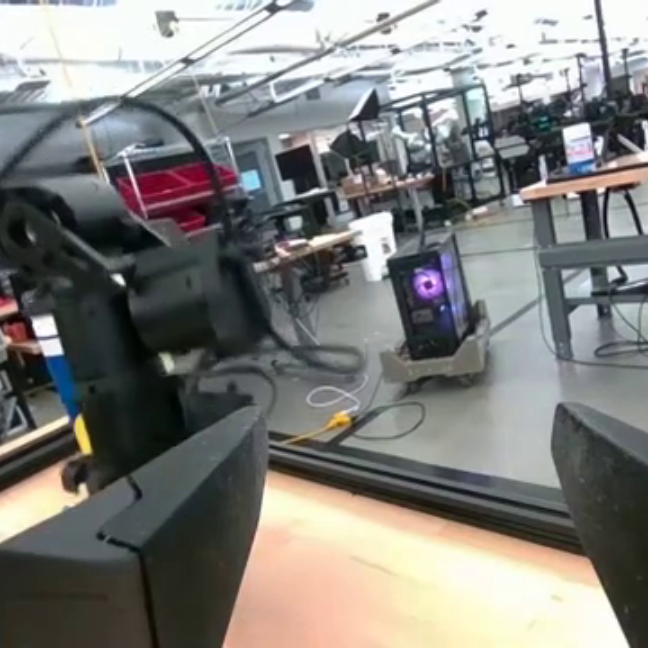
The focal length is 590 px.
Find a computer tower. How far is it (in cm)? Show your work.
Position in the image: (427, 276)
Edges: (421, 248), (445, 355)
Size in the image = √((445 - 421)² + (355 - 248)²) = 110 px
Physical size ≈ 48.6 cm
Distance from the camera = focal length × physical size / size in the image = 590 × 48.6 / 110 = 260.7 cm
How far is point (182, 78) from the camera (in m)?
4.635
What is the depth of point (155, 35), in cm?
445.2
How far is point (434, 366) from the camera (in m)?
2.582
